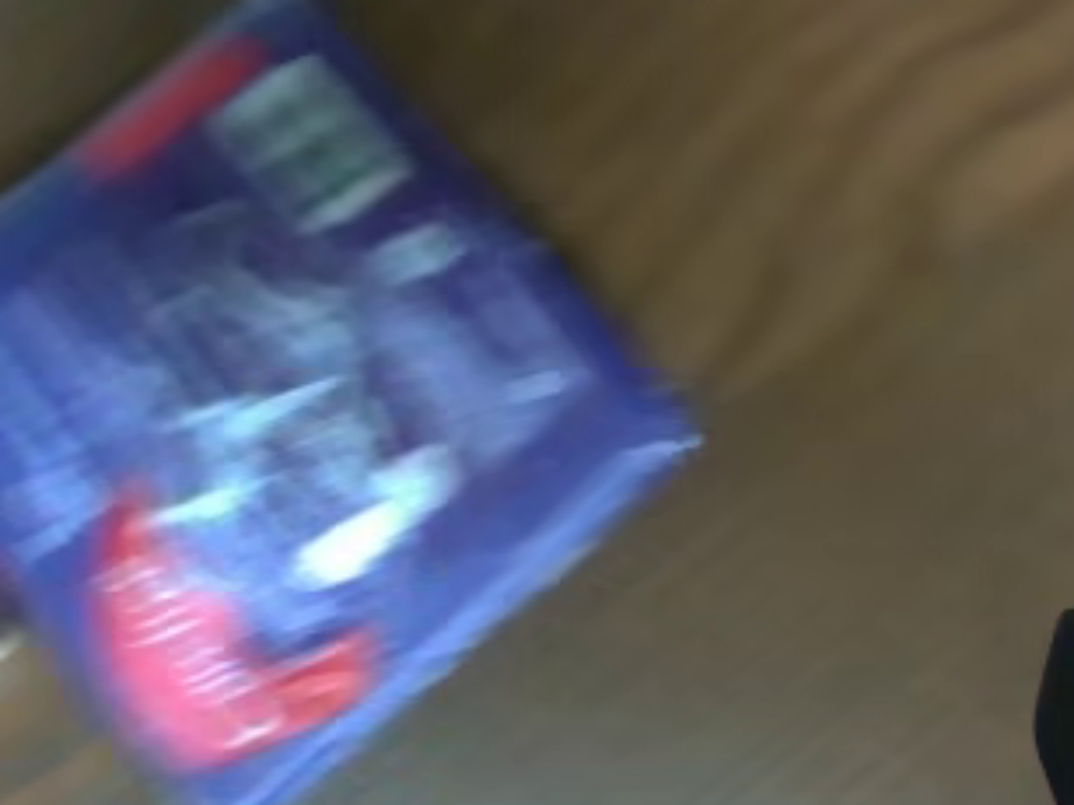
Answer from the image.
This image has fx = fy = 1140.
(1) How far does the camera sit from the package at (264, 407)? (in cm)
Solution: 21.1 cm
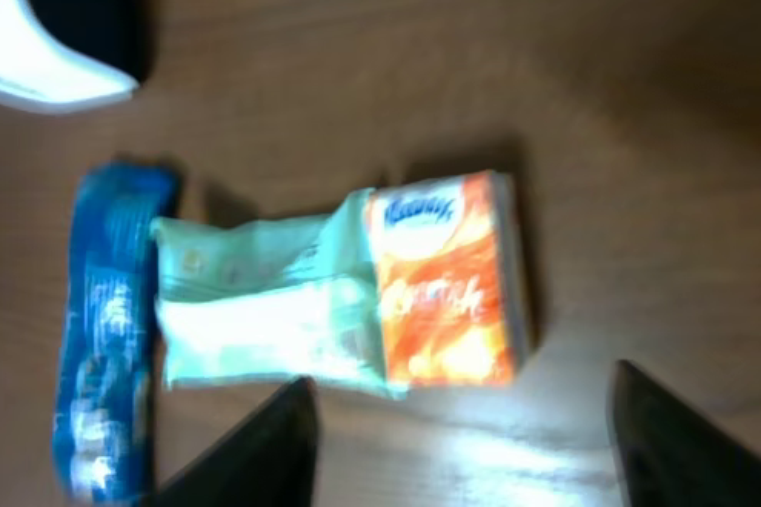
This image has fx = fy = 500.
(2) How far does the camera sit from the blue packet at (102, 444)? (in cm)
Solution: 26.6 cm
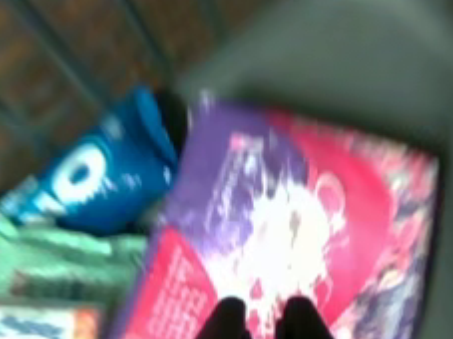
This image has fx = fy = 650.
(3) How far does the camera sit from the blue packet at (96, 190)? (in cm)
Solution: 32.5 cm
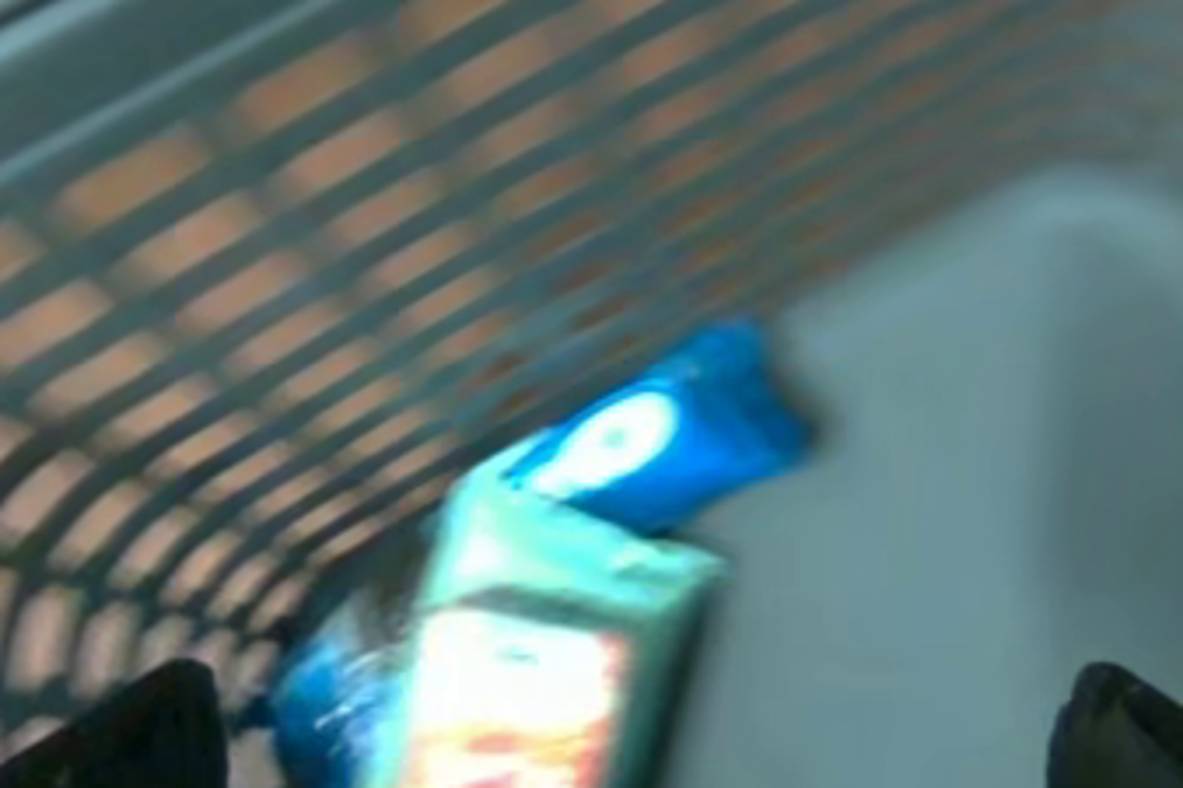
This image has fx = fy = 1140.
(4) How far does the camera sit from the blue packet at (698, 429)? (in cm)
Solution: 35.2 cm
